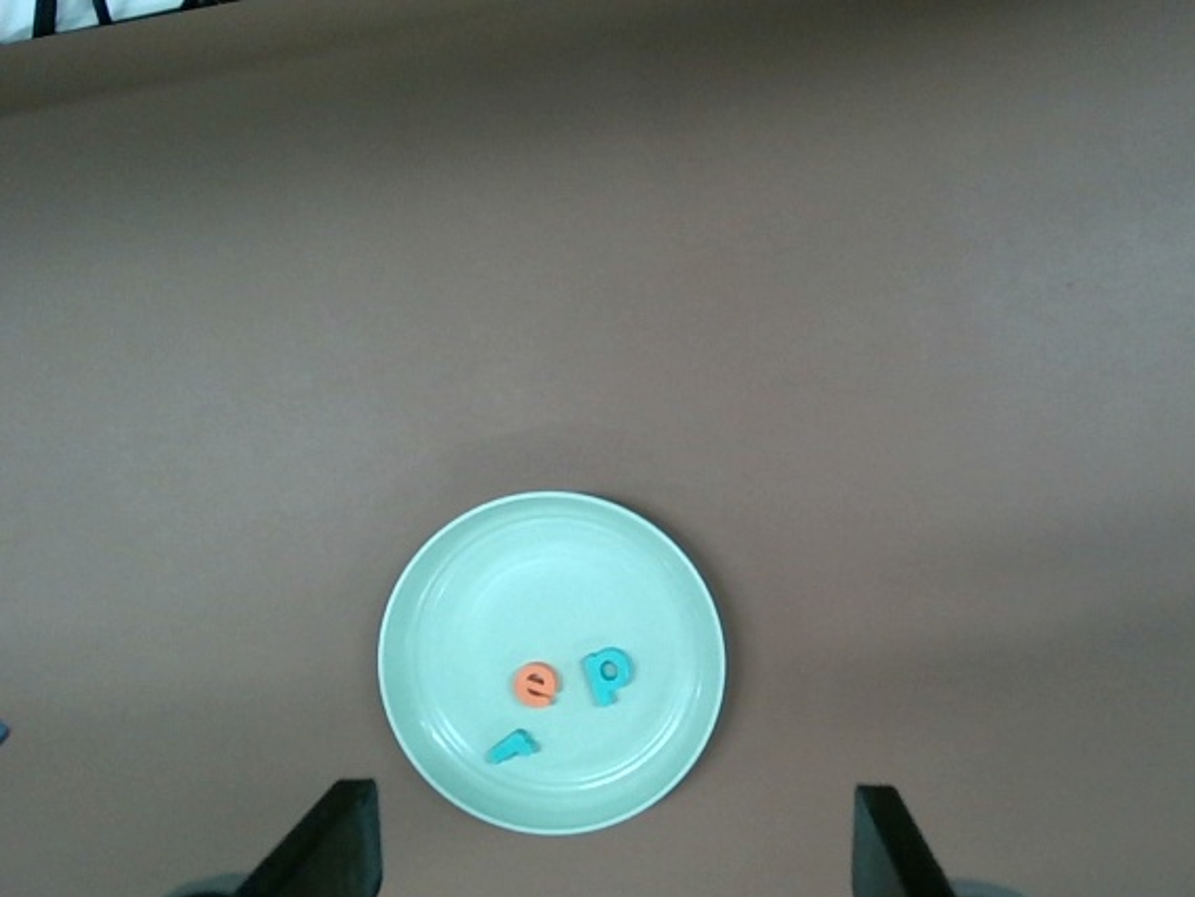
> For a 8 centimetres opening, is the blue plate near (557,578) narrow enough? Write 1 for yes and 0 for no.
0
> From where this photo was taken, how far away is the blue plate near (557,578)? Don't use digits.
Forty-eight centimetres
